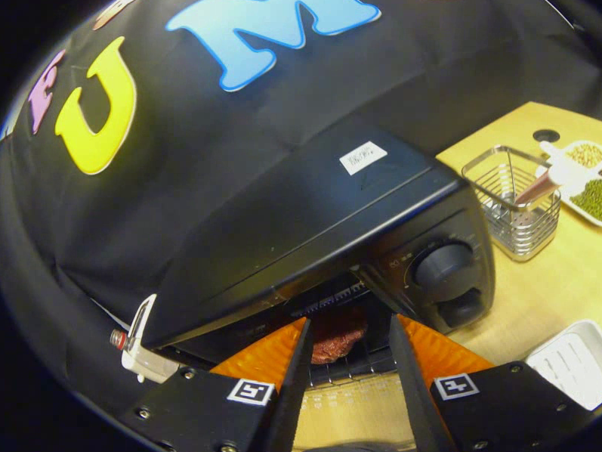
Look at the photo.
The depth of the black electric oven seen at (312, 223) is 0.14 meters.
The camera sees the point at (239, 232) at a depth of 0.21 meters.
In this image, the depth of the point at (225, 167) is roughly 0.43 meters.
The actual distance between the point at (223, 277) and the black electric oven seen at (312, 223) is close to 0.08 meters.
